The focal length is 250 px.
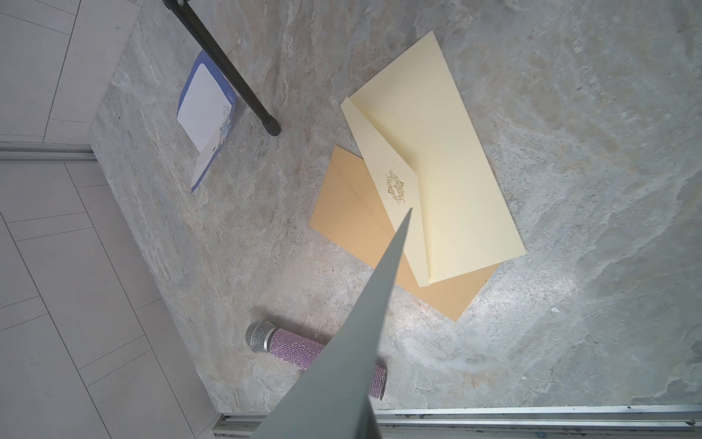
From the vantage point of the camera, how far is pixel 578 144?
0.683ft

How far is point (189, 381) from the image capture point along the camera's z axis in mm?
646

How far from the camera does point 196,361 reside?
61.3cm

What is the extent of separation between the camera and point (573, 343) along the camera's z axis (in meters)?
0.244

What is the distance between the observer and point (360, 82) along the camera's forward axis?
27.7 centimetres

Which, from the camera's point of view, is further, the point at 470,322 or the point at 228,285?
the point at 228,285

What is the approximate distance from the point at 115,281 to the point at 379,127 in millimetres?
701

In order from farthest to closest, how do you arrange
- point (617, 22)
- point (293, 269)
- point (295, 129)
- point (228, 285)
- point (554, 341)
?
1. point (228, 285)
2. point (293, 269)
3. point (295, 129)
4. point (554, 341)
5. point (617, 22)

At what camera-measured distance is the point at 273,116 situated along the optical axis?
0.341 metres

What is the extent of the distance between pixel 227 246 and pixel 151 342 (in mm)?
379

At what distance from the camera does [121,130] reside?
20.54 inches

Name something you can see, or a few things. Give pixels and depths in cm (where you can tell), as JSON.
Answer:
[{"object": "blue-bordered note", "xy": [207, 111], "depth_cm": 39.3}, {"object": "cream envelope", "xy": [436, 171], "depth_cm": 26.2}, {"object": "glittery pink microphone", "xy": [288, 347], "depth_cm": 38.2}, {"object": "grey-green envelope", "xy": [360, 342]}]

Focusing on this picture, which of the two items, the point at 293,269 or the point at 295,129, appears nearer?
the point at 295,129

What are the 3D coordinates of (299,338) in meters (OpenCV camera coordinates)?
(-0.064, 0.156, 0.389)

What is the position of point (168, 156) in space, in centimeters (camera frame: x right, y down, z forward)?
(-32.9, -13.6, 47.2)

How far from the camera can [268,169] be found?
369 mm

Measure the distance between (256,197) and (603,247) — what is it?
41.1 centimetres

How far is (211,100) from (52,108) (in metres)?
0.389
